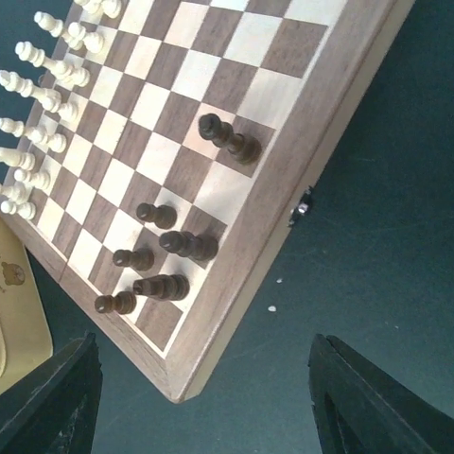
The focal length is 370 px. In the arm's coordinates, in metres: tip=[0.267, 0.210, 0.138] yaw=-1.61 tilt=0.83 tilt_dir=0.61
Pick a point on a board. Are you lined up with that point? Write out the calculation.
Board: at (285, 68)
Going straight down, the gripper lands at: (336, 322)
Offset right in the picture ~ -0.011 m
Offset up in the picture ~ 0.143 m
Picture right, in the arm's axes = (cos(yaw), sin(yaw)) = (cos(-1.61), sin(-1.61)) = (-0.039, -0.999)
Picture up, in the arm's axes = (-sin(yaw), cos(yaw)) = (0.999, -0.039)
Move = offset right * picture right + offset up * picture up = -0.011 * (-0.039, -0.999) + 0.143 * (0.999, -0.039) = (0.143, 0.005) m
New position = tip + move = (0.267, 0.210) + (0.143, 0.005) = (0.410, 0.215) m
Length of the move = sqrt(0.143**2 + 0.005**2) = 0.143 m
Lined up (within 0.02 m)? 0.143 >= 0.02, so no
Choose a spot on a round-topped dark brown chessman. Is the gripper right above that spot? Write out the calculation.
Round-topped dark brown chessman: at (242, 147)
Going straight down, the gripper lands at: (336, 322)
Offset right in the picture ~ -0.033 m
Offset up in the picture ~ 0.095 m
Picture right, in the arm's axes = (cos(yaw), sin(yaw)) = (cos(-1.61), sin(-1.61)) = (-0.039, -0.999)
Picture up, in the arm's axes = (-sin(yaw), cos(yaw)) = (0.999, -0.039)
Move = offset right * picture right + offset up * picture up = -0.033 * (-0.039, -0.999) + 0.095 * (0.999, -0.039) = (0.096, 0.029) m
New position = tip + move = (0.267, 0.210) + (0.096, 0.029) = (0.363, 0.239) m
Length of the move = sqrt(0.096**2 + 0.029**2) = 0.100 m
Lined up (within 0.02 m)? 0.100 >= 0.02, so no
